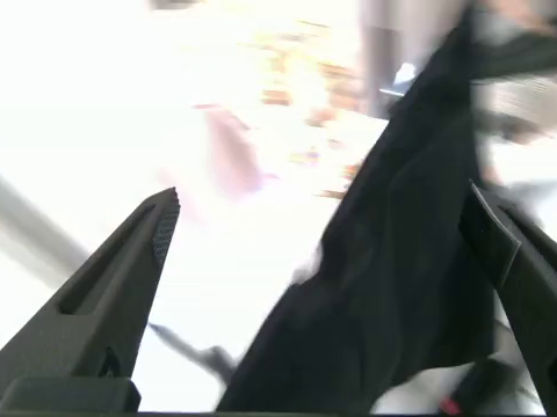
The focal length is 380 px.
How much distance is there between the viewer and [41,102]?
0.800 meters

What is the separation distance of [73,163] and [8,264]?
27.9 centimetres

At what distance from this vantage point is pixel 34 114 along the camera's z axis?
31.59 inches

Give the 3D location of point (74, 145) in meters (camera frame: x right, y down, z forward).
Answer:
(-0.472, -0.147, 0.886)

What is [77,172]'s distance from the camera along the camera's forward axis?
36.65 inches

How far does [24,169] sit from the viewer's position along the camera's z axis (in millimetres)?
846

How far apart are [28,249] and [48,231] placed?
62 millimetres

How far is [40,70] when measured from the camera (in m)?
0.769

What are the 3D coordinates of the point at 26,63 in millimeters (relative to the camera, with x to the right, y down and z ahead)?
(-494, -285, 748)

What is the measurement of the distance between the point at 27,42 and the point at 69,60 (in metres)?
0.074

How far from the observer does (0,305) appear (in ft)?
3.001

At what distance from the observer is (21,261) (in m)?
0.925

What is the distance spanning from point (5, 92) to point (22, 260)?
1.330 feet

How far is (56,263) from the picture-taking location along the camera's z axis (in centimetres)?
100.1

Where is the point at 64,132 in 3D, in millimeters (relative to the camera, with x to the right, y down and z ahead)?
(-481, -171, 858)

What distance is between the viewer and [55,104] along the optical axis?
817 mm
